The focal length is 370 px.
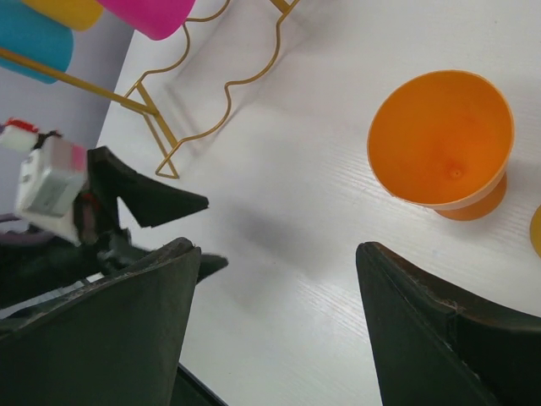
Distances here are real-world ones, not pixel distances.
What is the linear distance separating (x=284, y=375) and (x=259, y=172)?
10.00 inches

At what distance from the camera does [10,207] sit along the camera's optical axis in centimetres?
67.3

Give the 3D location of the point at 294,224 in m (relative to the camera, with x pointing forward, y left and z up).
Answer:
(0.451, -0.030, -0.027)

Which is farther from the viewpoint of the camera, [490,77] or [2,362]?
[490,77]

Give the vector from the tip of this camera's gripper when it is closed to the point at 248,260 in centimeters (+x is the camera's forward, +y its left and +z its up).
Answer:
(33.2, 3.2, -5.7)

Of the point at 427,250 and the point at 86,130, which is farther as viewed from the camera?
the point at 86,130

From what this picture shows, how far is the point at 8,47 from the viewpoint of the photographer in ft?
1.305

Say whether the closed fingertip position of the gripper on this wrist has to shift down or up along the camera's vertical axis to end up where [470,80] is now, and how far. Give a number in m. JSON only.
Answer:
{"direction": "up", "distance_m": 0.090}

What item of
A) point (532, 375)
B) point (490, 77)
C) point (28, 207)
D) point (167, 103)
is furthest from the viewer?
point (167, 103)

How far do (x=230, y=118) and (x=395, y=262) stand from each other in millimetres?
450

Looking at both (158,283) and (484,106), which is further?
(484,106)

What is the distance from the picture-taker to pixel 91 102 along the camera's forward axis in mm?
718

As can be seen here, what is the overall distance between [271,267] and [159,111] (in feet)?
1.099

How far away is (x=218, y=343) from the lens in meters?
0.493

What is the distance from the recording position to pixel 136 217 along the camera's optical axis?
38.0 cm

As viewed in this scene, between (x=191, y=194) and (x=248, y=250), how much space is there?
13.3 centimetres

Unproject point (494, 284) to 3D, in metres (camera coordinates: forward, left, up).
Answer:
(0.328, -0.208, -0.075)

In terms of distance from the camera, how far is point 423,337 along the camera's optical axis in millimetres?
80

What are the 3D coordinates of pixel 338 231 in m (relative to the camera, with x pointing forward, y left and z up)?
(0.418, -0.079, -0.033)

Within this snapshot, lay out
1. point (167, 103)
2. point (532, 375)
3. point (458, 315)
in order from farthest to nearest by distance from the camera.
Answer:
point (167, 103)
point (458, 315)
point (532, 375)

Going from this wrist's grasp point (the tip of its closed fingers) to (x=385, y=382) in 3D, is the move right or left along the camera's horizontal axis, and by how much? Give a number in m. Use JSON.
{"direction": "right", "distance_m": 0.033}

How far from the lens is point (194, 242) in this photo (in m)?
0.537

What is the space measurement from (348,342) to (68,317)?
1.233 feet

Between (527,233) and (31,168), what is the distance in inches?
15.73

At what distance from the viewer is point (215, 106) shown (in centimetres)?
54.6

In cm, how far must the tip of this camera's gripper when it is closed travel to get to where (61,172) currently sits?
17.1

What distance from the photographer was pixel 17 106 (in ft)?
2.052
